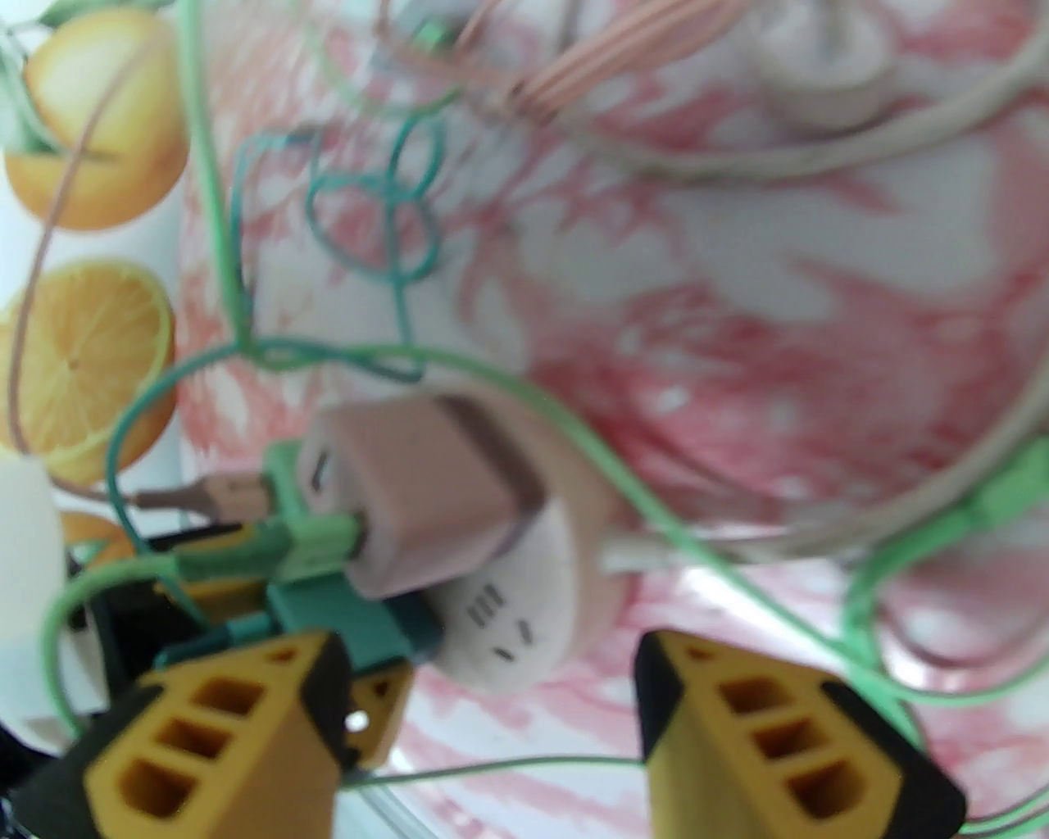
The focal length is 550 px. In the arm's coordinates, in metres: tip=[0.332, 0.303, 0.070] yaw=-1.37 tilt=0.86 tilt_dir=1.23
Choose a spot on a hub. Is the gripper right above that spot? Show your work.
Hub: pixel (533, 606)
Where the gripper would land: (659, 576)
Offset right in the picture ~ -0.027 m
Offset up in the picture ~ -0.010 m
Picture right, in the arm's axes = (cos(yaw), sin(yaw)) = (cos(-1.37), sin(-1.37)) = (0.199, -0.980)
Picture up, in the arm's axes = (-sin(yaw), cos(yaw)) = (0.980, 0.199)
Move = offset right * picture right + offset up * picture up = -0.027 * (0.199, -0.980) + (-0.010) * (0.980, 0.199) = (-0.015, 0.024) m
Target = tip + move = (0.332, 0.303) + (-0.015, 0.024) = (0.317, 0.327) m
Length of the move = sqrt((-0.015)**2 + 0.024**2) = 0.028 m
Lined up (within 0.02 m)? 0.028 >= 0.02, so no
